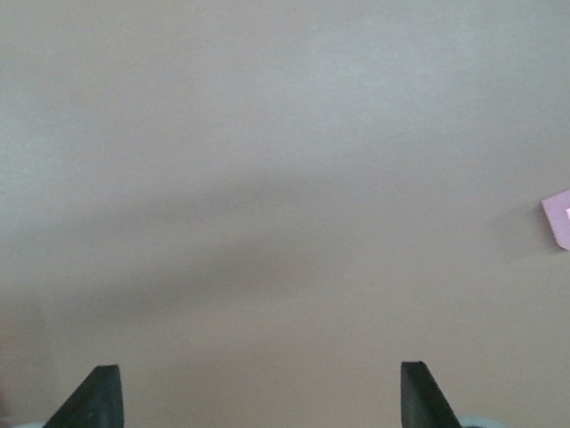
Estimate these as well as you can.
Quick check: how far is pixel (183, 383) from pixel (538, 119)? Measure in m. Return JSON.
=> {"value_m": 0.562}
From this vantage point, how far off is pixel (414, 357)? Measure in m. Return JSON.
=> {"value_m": 0.620}
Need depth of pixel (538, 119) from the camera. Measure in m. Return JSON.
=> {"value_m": 0.557}
